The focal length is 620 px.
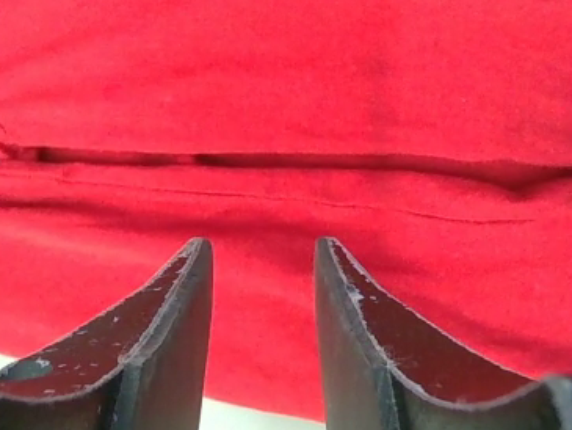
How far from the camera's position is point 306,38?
0.797 ft

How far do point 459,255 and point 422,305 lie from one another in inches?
1.05

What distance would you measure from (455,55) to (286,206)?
90 millimetres

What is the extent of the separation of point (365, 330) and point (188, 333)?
0.03 meters

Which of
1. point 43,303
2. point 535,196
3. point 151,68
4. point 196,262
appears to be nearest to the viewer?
point 196,262

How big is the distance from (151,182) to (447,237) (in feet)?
0.42

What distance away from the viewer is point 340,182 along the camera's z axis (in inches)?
9.86

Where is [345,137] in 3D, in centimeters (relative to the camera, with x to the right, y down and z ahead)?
(2.4, -3.2, 24.8)

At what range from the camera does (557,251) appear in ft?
0.77

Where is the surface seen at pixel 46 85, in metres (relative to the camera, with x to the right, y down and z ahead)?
(-0.110, -0.059, 0.275)

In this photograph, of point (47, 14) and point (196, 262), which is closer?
point (196, 262)

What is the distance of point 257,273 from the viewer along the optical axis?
26.5cm

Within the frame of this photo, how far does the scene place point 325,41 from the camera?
0.24 m

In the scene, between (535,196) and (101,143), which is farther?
(101,143)

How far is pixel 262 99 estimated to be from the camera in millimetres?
253

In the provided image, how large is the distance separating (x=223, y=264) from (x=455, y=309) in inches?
3.84

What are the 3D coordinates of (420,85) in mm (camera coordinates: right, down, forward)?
(52, -50, 236)

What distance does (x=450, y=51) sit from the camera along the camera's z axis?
0.23 metres

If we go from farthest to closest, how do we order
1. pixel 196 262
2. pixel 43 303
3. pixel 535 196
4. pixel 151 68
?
1. pixel 43 303
2. pixel 151 68
3. pixel 535 196
4. pixel 196 262

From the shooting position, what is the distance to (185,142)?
0.27 m

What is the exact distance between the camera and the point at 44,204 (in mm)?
289

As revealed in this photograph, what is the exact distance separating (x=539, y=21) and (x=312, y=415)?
0.19 metres
